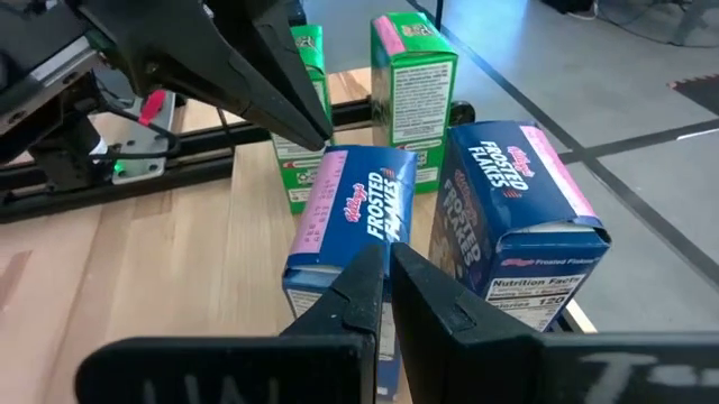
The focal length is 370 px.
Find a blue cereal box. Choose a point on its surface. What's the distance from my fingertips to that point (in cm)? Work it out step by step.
Where the fingertips would meet: pixel (393, 262), depth ≈ 10.9 cm
Blue cereal box: pixel (520, 242), depth ≈ 12.6 cm
Forward = object depth - fingertip depth = 12.6 - 10.9 = 1.7 cm
Right of the fingertips ≈ 4.6 cm
Down from the fingertips ≈ -0.4 cm
Straight-line distance = √(forward² + right² + down²) = √(1.7² + 4.6² + (-0.4)²) = 4.9 cm
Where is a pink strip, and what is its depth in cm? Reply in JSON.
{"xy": [318, 209], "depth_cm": 13.5}
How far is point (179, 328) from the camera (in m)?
0.28
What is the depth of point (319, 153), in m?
0.25
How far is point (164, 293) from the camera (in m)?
0.30
